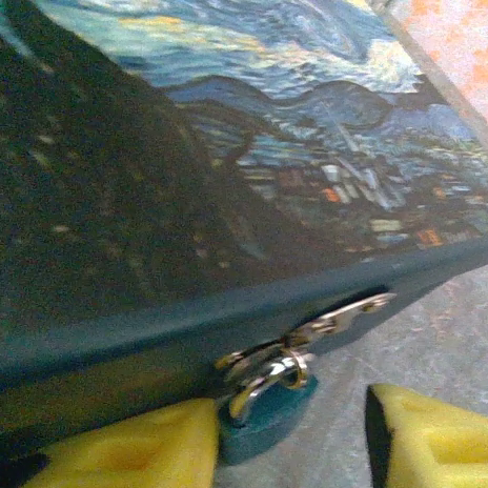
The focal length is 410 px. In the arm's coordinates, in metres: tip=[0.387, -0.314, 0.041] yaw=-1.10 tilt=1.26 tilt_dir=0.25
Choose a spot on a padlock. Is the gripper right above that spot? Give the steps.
Padlock: at (266, 405)
Spot straight below the gripper: (290, 406)
Gap right in the picture ≈ -0.008 m
Gap up in the picture ≈ -0.002 m
Picture right, in the arm's axes = (cos(yaw), sin(yaw)) = (cos(-1.10), sin(-1.10)) = (0.454, -0.891)
Picture up, in the arm's axes = (-sin(yaw), cos(yaw)) = (0.891, 0.454)
Move = gap right * picture right + gap up * picture up = -0.008 * (0.454, -0.891) + (-0.002) * (0.891, 0.454) = (-0.005, 0.006) m
Target = tip + move = (0.387, -0.314) + (-0.005, 0.006) = (0.382, -0.308) m
Length of the move = sqrt((-0.005)^2 + 0.006^2) = 0.008 m
Lined up (within 0.02 m)? 0.008 < 0.02, so yes
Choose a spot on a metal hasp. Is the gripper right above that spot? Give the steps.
Metal hasp: at (348, 312)
Spot straight below the gripper: (290, 406)
Gap right in the picture ≈ -0.007 m (measured parallel to the ground, though from here the point appears right of the landing spot)
Gap up in the picture ≈ 0.006 m
Picture right, in the arm's axes = (cos(yaw), sin(yaw)) = (cos(-1.10), sin(-1.10)) = (0.454, -0.891)
Picture up, in the arm's axes = (-sin(yaw), cos(yaw)) = (0.891, 0.454)
Move = gap right * picture right + gap up * picture up = -0.007 * (0.454, -0.891) + 0.006 * (0.891, 0.454) = (0.002, 0.009) m
Target = tip + move = (0.387, -0.314) + (0.002, 0.009) = (0.389, -0.305) m
Length of the move = sqrt(0.002^2 + 0.009^2) = 0.009 m
Lined up (within 0.02 m)? 0.009 < 0.02, so yes
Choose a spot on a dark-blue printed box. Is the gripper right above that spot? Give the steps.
Dark-blue printed box: at (217, 158)
Spot straight below the gripper: (290, 406)
Gap right in the picture ≈ -0.039 m
Gap up in the picture ≈ 0.020 m
Picture right, in the arm's axes = (cos(yaw), sin(yaw)) = (cos(-1.10), sin(-1.10)) = (0.454, -0.891)
Picture up, in the arm's axes = (-sin(yaw), cos(yaw)) = (0.891, 0.454)
Move = gap right * picture right + gap up * picture up = -0.039 * (0.454, -0.891) + 0.020 * (0.891, 0.454) = (0.000, 0.044) m
Target = tip + move = (0.387, -0.314) + (0.000, 0.044) = (0.387, -0.270) m
Length of the move = sqrt(0.000^2 + 0.044^2) = 0.044 m
Lined up (within 0.02 m)? 0.044 >= 0.02, so no
